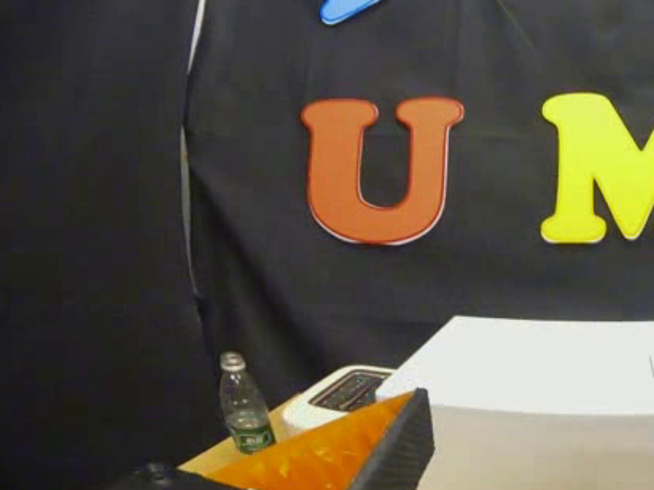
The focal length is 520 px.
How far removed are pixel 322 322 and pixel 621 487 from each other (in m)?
0.647

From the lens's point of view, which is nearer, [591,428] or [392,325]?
[591,428]

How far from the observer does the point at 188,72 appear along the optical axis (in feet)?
3.155

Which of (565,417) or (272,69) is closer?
(565,417)

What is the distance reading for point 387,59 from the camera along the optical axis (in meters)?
0.892

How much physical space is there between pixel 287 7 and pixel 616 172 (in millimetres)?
759

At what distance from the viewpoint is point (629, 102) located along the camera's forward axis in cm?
70.8

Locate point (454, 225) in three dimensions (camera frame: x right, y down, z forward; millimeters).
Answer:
(220, -39, 860)

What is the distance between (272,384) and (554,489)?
697mm

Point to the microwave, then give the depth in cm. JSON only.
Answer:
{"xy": [572, 435], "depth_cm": 37.5}

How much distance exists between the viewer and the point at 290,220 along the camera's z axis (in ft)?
3.145

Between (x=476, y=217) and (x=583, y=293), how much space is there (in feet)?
0.786

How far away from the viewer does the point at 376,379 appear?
672mm

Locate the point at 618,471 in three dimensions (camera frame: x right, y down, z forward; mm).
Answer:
(228, 246, 367)

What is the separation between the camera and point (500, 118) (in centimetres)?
81.4

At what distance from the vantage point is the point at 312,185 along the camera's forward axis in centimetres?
94.7

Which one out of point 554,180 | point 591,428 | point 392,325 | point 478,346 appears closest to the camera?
point 591,428

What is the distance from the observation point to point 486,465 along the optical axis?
0.425 m
